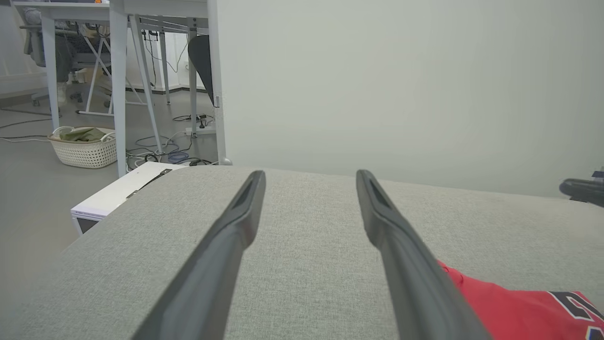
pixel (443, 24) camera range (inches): 22.0
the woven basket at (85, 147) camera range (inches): 43.7
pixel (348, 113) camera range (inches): 27.0
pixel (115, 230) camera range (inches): 13.0
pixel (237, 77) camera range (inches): 27.3
